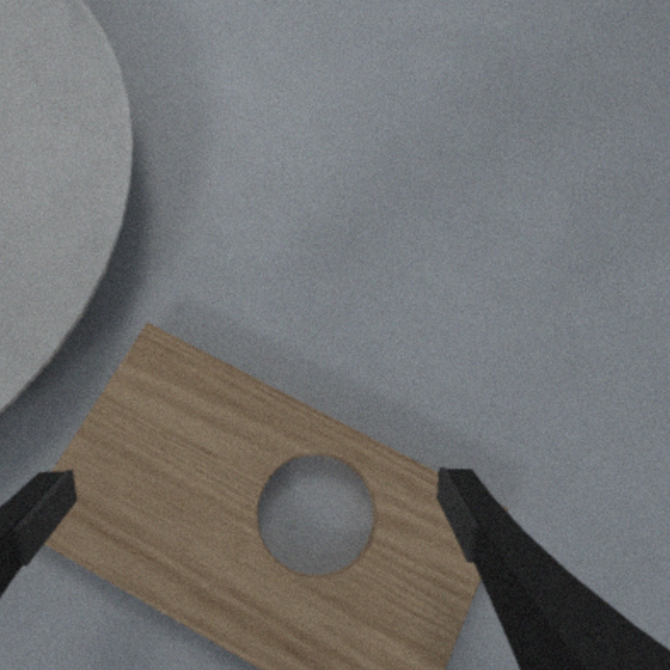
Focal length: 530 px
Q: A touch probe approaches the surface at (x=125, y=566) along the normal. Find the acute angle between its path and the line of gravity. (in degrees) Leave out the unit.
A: 0
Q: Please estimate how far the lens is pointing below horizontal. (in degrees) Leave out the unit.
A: 71
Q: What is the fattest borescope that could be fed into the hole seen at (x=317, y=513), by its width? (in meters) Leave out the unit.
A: 0.035
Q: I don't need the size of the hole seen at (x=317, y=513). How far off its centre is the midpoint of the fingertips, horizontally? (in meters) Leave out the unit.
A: 0.017
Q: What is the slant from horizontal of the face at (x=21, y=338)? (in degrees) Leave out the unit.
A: 18
